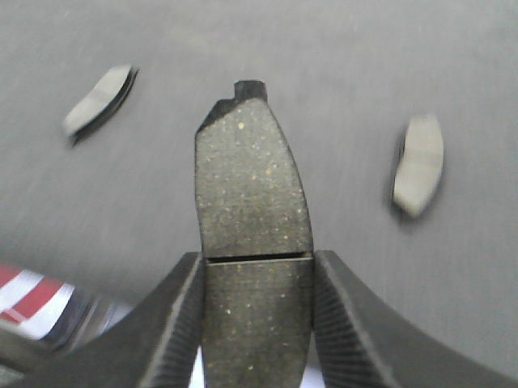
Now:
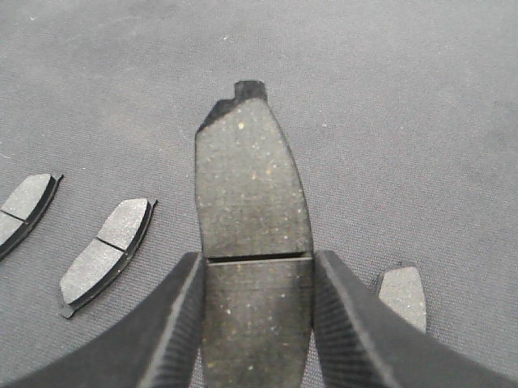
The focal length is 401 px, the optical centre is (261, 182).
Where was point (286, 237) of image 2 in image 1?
moved
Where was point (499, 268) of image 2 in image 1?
[502, 120]
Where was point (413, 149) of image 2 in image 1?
[432, 43]
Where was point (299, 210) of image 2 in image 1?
moved
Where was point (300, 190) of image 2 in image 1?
moved
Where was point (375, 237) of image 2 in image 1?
[401, 103]
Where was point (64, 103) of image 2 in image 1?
[130, 18]
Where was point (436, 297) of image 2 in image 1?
[452, 140]
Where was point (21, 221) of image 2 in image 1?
[109, 99]
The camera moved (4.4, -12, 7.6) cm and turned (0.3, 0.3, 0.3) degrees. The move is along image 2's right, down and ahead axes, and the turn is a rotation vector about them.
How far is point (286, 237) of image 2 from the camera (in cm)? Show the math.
Same point in image 1: it moved, so can't triangulate
Depth by eye ≈ 12.0 cm
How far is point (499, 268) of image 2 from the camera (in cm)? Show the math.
Same point in image 1: (502, 120)
Lens distortion: small
With the camera's turn undone = (502, 120) rotated by (-0.3, -0.3, -0.3) degrees = (499, 121)
Shift in y = 121 − 268 = -147 px
Pixels from centre = 121 − 182 = -61 px
Depth = (focal length × move down − pixels from centre × move ahead) ÷ shift = (401 × (-12) − (-61) × 7.6) ÷ (-147) = (-4812 − (-463.6)) ÷ (-147) = -4348.4 ÷ (-147) = 29.6 cm
